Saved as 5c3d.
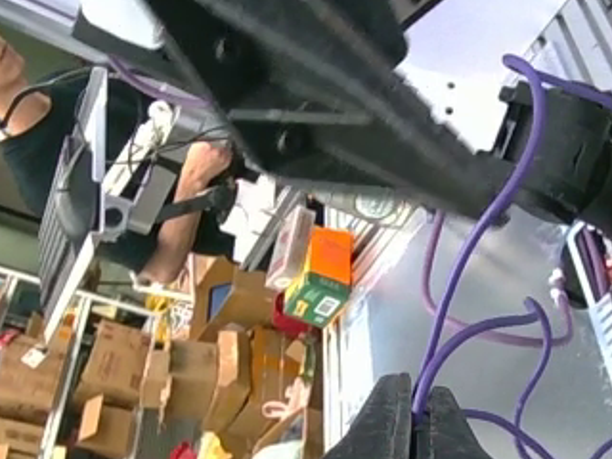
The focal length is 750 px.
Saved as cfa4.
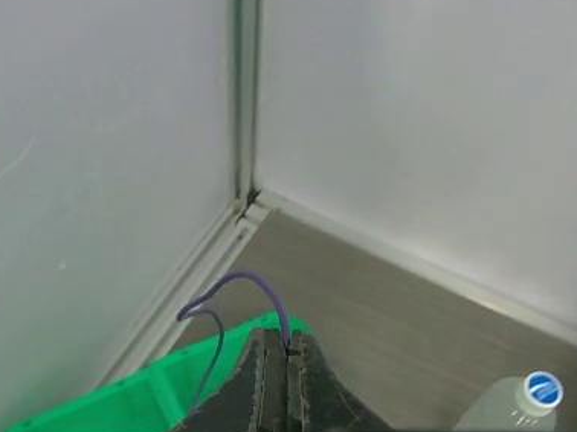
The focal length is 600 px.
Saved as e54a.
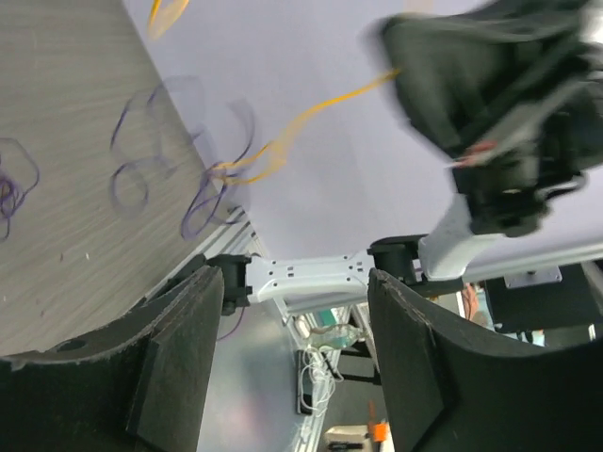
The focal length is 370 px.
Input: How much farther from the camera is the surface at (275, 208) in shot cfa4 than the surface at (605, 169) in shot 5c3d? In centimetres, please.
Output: 32.2
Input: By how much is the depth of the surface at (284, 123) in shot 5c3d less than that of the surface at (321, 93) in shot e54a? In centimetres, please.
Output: 50.5
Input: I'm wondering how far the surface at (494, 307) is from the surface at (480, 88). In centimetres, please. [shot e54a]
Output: 83.1
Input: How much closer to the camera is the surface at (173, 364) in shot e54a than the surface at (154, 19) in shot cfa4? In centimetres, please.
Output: 43.6
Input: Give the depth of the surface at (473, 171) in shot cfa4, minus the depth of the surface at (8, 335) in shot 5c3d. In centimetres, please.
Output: -334.4
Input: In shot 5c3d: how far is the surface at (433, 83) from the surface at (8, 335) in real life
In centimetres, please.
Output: 388.2
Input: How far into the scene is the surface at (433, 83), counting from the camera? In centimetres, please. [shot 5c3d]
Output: 51.5
